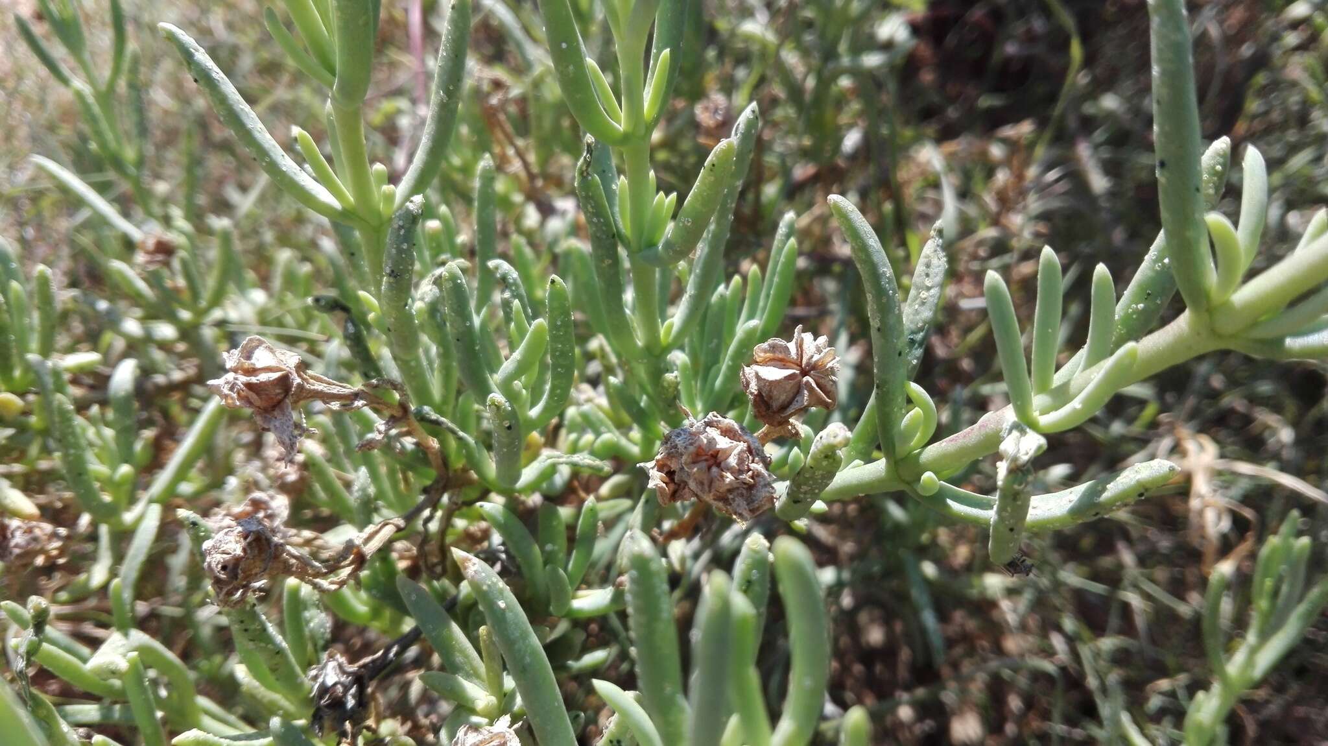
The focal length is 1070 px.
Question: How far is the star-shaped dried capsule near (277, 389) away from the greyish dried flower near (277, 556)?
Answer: 2.2 centimetres

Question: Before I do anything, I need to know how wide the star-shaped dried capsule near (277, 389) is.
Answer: 1.0 centimetres

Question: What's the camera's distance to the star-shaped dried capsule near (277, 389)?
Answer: 12.9 centimetres

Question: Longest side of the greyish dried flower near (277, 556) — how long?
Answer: 2.5 centimetres

